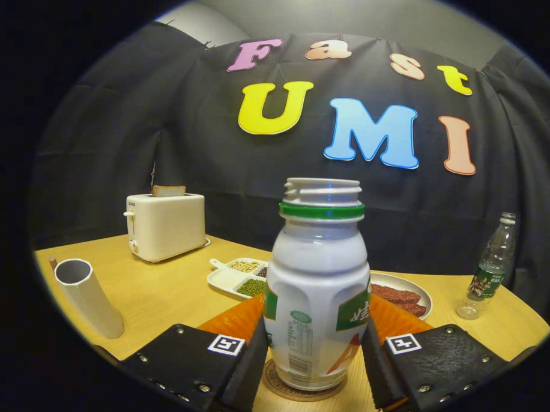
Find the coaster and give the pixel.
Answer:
(304, 396)

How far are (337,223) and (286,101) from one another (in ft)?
2.494

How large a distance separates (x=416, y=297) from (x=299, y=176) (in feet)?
1.758

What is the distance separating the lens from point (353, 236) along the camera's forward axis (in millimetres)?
83

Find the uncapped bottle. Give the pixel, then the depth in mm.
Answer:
[317,291], 75 mm

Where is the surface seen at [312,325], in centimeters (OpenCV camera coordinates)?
(1.4, 6.5, 7.5)

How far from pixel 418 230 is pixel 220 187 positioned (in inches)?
29.61

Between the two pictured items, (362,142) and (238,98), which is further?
(238,98)

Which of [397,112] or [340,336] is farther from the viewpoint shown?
[397,112]

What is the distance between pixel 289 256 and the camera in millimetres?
84

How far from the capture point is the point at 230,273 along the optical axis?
36.7cm

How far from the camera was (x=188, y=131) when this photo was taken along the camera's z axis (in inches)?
33.56

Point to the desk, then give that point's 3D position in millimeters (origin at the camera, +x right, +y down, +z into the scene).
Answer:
(169, 291), at (-200, 167, 287)

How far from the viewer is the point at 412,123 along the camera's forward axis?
0.507m

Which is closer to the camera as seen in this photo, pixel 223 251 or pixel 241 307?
pixel 241 307

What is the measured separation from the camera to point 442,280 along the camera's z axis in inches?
13.32

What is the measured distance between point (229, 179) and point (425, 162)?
28.43 inches

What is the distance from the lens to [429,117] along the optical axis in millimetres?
485

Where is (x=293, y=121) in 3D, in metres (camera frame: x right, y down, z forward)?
(0.055, -0.356, 0.660)

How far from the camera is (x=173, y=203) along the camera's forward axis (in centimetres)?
41.4
